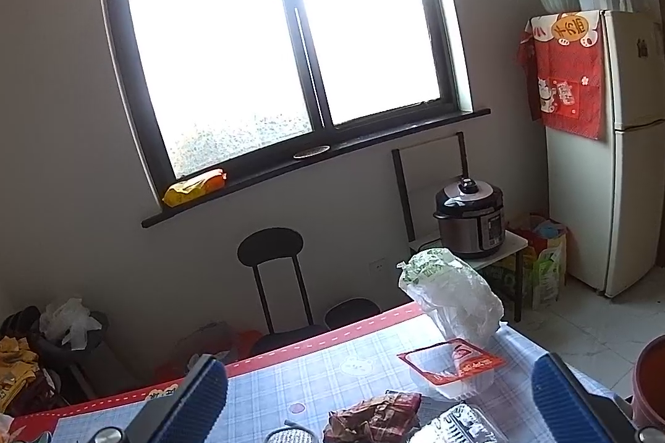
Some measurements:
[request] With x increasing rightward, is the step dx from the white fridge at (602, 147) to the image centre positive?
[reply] no
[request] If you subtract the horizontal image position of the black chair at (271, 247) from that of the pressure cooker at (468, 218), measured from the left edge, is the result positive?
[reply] yes
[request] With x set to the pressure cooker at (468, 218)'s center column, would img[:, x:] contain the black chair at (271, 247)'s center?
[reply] no
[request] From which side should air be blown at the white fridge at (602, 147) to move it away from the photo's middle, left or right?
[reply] left
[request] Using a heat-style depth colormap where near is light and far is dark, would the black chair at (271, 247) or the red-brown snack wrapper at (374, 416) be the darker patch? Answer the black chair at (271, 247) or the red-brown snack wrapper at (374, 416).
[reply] the black chair
